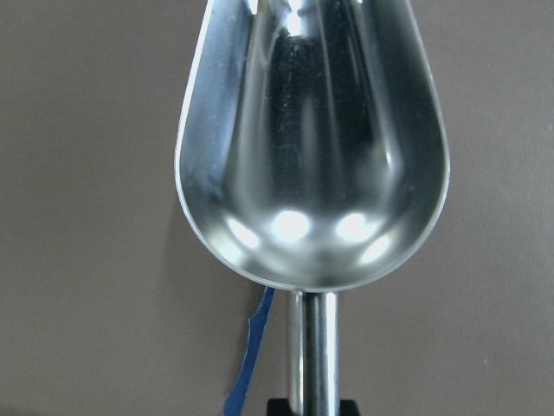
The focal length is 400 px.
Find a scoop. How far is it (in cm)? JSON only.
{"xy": [312, 165], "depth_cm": 12.9}
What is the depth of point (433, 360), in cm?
21.3
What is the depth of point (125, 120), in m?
0.224
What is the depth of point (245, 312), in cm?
21.7
